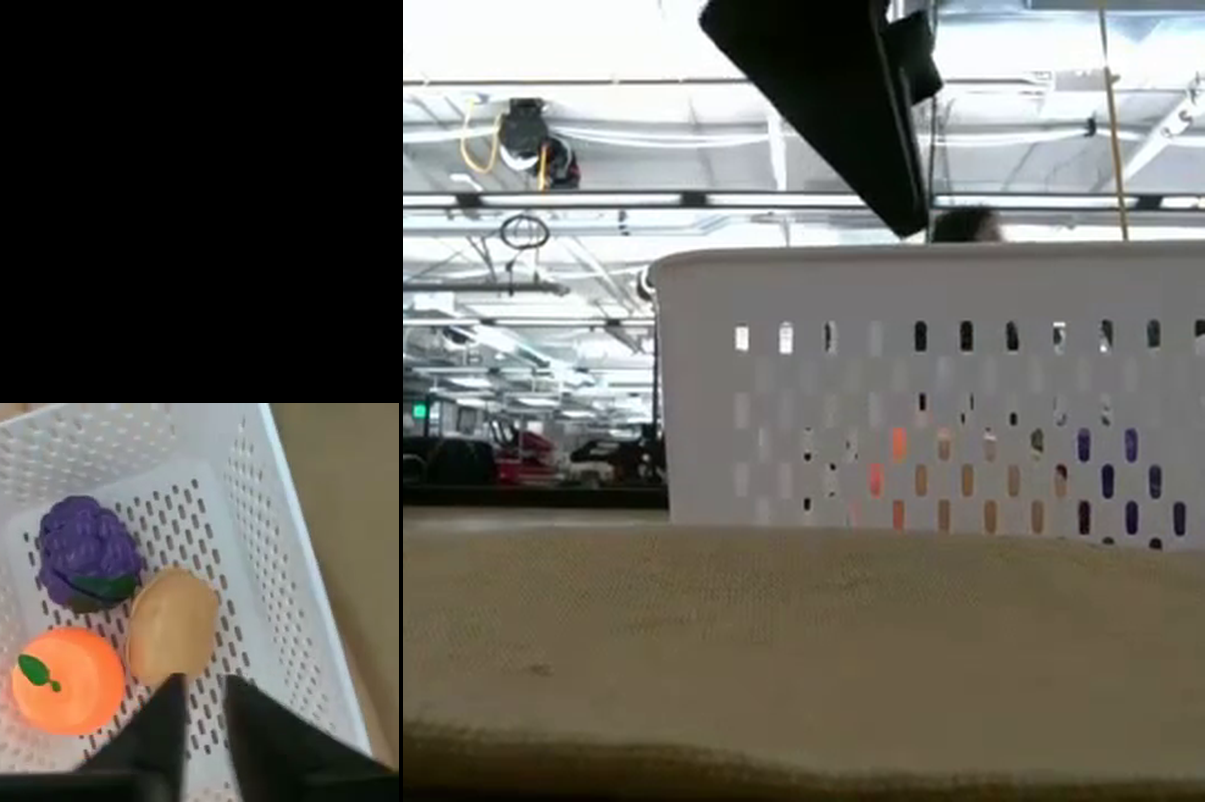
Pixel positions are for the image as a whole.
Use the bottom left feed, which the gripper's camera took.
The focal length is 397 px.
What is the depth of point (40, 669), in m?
0.173
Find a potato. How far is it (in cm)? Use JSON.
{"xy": [171, 628], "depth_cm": 17.3}
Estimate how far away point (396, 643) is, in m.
0.201
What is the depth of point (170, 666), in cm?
17.5
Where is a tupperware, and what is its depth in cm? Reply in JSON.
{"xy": [292, 635], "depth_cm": 15.6}
